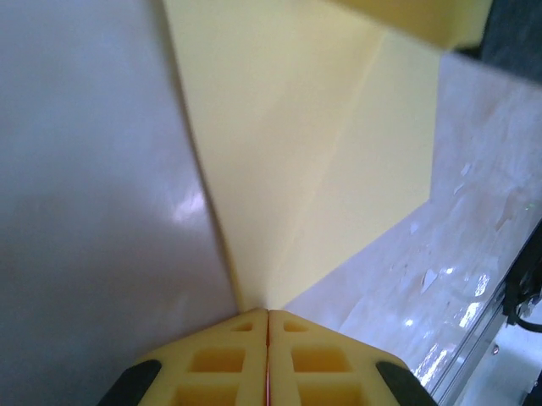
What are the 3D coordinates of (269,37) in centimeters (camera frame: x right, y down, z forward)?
(0.1, -3.6, 7.2)

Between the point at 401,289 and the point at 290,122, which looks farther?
the point at 401,289

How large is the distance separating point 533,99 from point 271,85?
203 millimetres

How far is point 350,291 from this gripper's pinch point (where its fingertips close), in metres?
0.040

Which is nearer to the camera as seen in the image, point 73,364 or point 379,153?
point 73,364

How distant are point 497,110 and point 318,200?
13.1cm

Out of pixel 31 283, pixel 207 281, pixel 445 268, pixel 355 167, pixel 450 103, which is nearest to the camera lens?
pixel 31 283

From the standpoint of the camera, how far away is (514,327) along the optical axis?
35.4 cm

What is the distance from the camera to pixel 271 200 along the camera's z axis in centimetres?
8.4

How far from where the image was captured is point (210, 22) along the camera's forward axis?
63 millimetres

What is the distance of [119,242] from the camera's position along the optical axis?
0.063m

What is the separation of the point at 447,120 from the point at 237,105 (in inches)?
4.04

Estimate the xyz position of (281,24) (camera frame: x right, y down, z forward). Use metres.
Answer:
(0.004, -0.040, 0.073)

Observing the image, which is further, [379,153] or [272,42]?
[379,153]

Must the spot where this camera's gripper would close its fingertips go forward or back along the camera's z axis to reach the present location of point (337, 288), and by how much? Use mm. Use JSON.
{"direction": "forward", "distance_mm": 21}

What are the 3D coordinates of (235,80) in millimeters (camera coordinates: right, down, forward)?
(-6, -26, 69)

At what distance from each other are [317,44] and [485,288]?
24.1 centimetres

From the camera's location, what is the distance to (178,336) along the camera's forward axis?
77mm

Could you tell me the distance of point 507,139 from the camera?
0.612 ft

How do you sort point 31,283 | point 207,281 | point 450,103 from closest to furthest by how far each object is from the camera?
point 31,283
point 207,281
point 450,103

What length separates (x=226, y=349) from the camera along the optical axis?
7.1cm

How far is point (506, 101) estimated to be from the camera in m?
0.170

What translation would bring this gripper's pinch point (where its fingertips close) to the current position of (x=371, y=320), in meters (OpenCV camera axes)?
(0.043, 0.013, 0.043)

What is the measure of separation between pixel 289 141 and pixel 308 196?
18mm

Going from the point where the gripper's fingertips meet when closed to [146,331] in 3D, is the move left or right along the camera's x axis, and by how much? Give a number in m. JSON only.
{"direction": "left", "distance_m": 0.026}

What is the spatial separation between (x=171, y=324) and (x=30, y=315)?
28mm

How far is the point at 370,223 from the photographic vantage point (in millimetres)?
117
